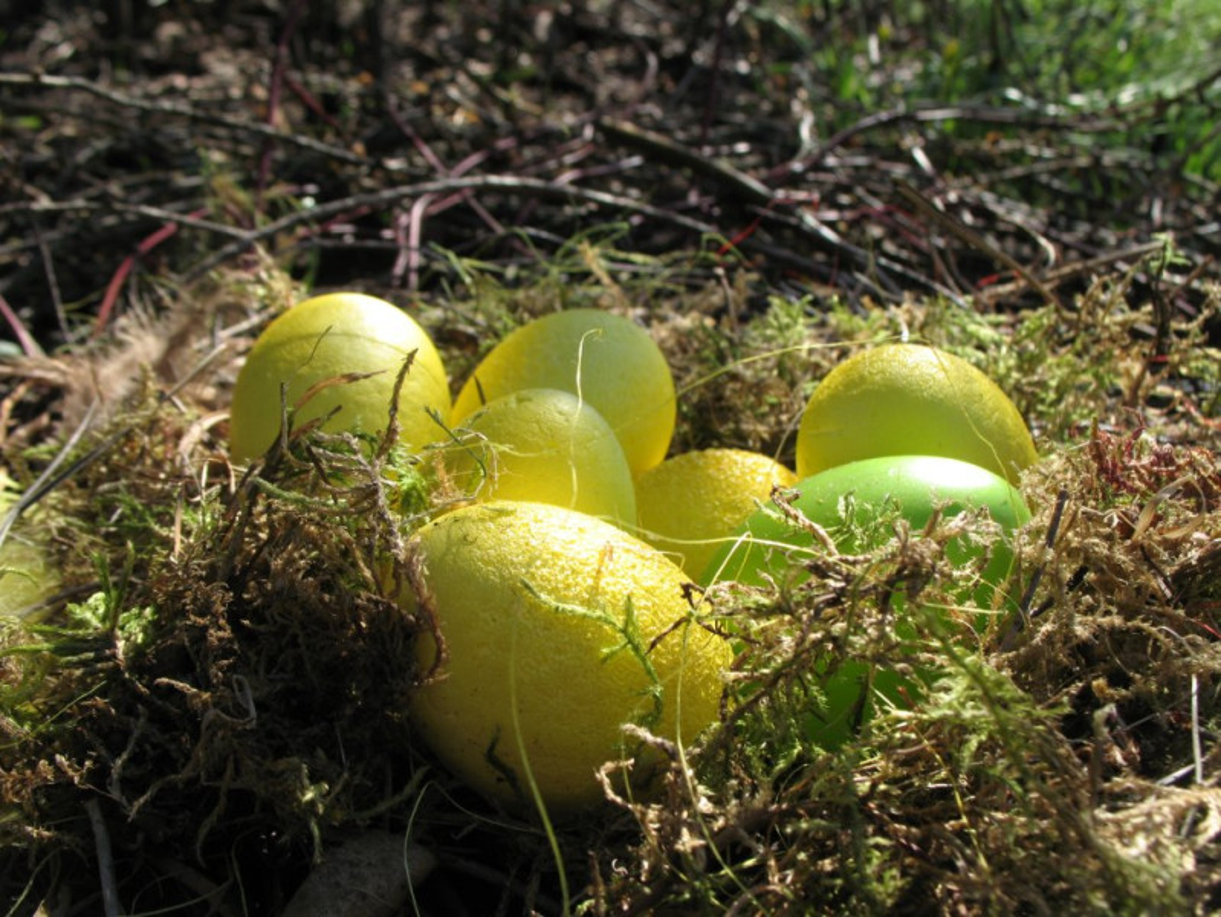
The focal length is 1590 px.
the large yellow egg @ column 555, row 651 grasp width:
46 mm
